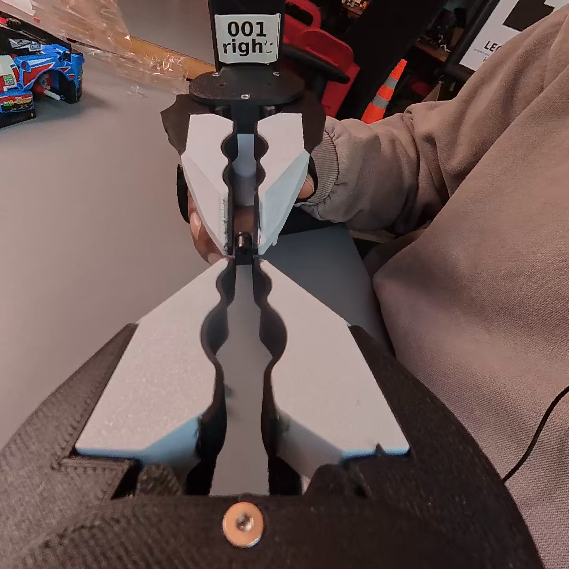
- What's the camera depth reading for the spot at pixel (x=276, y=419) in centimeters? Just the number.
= 7.0
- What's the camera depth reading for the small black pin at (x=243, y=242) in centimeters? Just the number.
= 13.7
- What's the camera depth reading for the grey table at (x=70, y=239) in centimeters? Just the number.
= 23.3
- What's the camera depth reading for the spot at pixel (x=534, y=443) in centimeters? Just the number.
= 17.8
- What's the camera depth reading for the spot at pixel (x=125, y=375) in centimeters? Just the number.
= 7.5
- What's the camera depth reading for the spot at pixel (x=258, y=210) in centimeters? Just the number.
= 14.5
